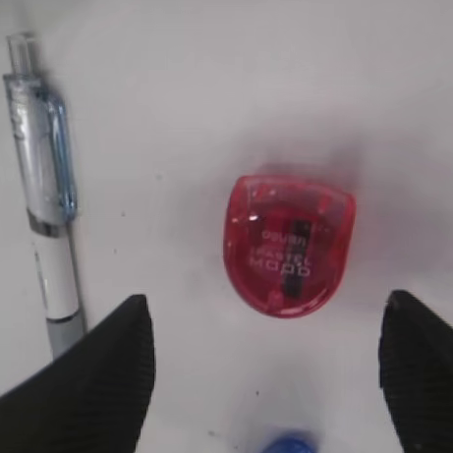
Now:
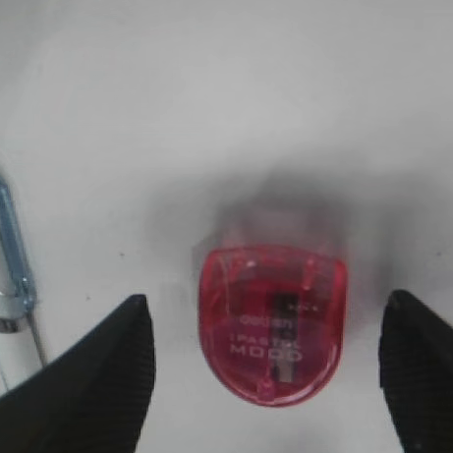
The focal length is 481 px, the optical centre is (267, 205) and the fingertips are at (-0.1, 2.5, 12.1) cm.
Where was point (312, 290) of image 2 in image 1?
[325, 216]
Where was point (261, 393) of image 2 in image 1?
[271, 304]
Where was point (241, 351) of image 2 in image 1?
[258, 263]
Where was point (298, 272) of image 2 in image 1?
[314, 199]
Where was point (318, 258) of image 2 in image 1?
[333, 191]
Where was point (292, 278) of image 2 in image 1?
[309, 204]
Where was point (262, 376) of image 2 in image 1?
[274, 288]
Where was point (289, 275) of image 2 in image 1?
[306, 201]
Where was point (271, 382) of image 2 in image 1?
[281, 294]
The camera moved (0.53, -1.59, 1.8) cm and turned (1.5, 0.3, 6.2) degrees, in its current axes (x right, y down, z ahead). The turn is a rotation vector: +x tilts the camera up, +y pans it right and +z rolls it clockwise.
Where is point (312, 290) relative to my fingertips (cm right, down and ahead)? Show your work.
Same point in image 1: (325, 216)
Lens distortion: small
Without the rotation = (325, 216) rotated by (-1.5, -0.3, -6.2) degrees = (324, 222)
Shift in y = 222 - 290 = -68 px
Pixels from centre = 222 - 205 = 17 px
Depth = (focal length · move down - pixels from centre · move ahead) / shift = (481 · (-1.59) - 17 · 1.8) / (-68) = (-764.79 - 30.6) / (-68) = -795.39 / (-68) = 11.7 cm
Right of the camera = (x - centre x) · depth / focal length = (312 - 267) · 11.7 / 481 = 1.1 cm
Down from the camera = (y - centre y) · depth / focal length = (290 - 205) · 11.7 / 481 = 2.1 cm
From the fingertips = (right, down, depth) - fingertips = (1.1, 2.1, 11.7) - (-0.1, 2.5, 12.1) = (1.2, -0.4, -0.4) cm
Is that point where the fingertips would close? yes
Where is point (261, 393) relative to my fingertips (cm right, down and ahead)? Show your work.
Same point in image 1: (271, 304)
Lens distortion: small
Without the rotation = (271, 304) rotated by (-1.5, -0.3, -6.2) degrees = (280, 316)
Shift in y = 316 - 393 = -77 px
Pixels from centre = 316 - 205 = 111 px
Depth = (focal length · move down - pixels from centre · move ahead) / shift = (481 · (-1.59) - 111 · 1.8) / (-77) = (-764.79 - 199.8) / (-77) = -964.59 / (-77) = 12.5 cm
Right of the camera = (x - centre x) · depth / focal length = (261 - 267) · 12.5 / 481 = -0.2 cm
Down from the camera = (y - centre y) · depth / focal length = (393 - 205) · 12.5 / 481 = 4.9 cm
From the fingertips = (right, down, depth) - fingertips = (-0.2, 4.9, 12.5) - (-0.1, 2.5, 12.1) = (-0.1, 2.4, 0.4) cm
Is that point where the fingertips would close? no
